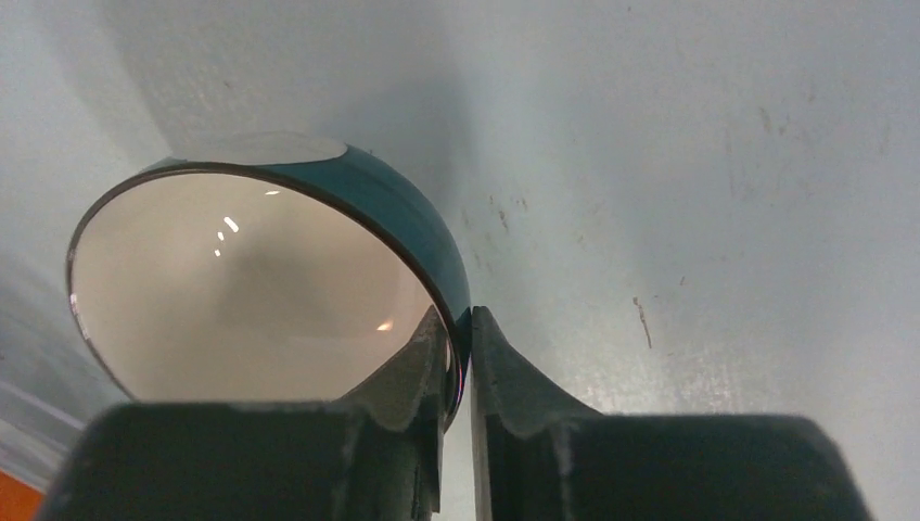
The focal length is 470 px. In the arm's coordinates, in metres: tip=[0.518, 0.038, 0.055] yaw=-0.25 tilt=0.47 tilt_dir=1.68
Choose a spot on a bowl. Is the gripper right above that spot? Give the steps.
Bowl: pixel (260, 282)
Where the gripper would land: (476, 260)
Gap right in the picture ≈ -0.074 m
Gap up in the picture ≈ 0.000 m
Picture right, in the arm's axes = (cos(yaw), sin(yaw)) = (cos(-0.25), sin(-0.25)) = (0.969, -0.247)
Picture up, in the arm's axes = (-sin(yaw), cos(yaw)) = (0.247, 0.969)
Move = gap right × picture right + gap up × picture up = -0.074 × (0.969, -0.247) + 0.000 × (0.247, 0.969) = (-0.072, 0.018) m
Goal = tip + move = (0.518, 0.038) + (-0.072, 0.018) = (0.446, 0.056) m
Length of the move = √((-0.072)² + 0.018²) = 0.074 m
Lined up (within 0.02 m)? 0.074 ≥ 0.02, so no
